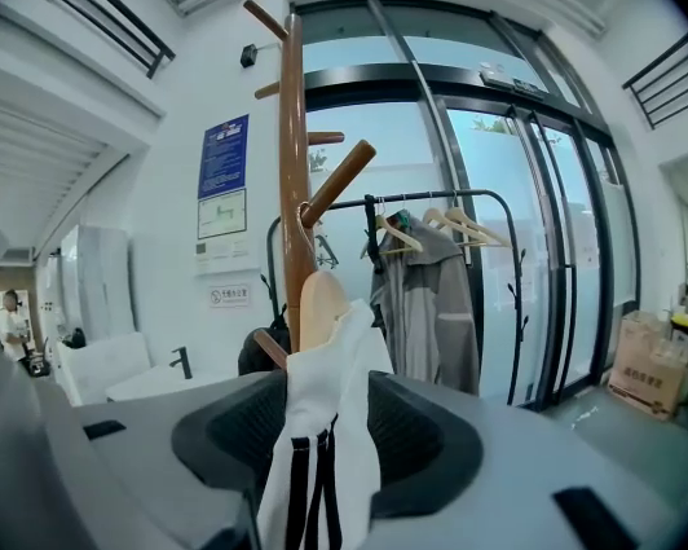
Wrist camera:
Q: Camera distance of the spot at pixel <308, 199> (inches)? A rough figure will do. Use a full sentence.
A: The camera sees the spot at pixel <308, 199> at a depth of 7 in.
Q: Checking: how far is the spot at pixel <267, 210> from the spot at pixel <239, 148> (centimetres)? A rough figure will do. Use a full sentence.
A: The spot at pixel <239, 148> lies at a distance from the spot at pixel <267, 210> of about 39 cm.
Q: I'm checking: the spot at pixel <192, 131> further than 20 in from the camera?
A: yes
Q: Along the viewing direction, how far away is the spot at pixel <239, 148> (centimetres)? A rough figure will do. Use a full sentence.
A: Along the camera's viewing axis, the spot at pixel <239, 148> is 79 cm out.
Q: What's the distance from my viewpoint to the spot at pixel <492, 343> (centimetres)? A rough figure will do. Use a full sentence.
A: The range from the camera to the spot at pixel <492, 343> is 107 cm.
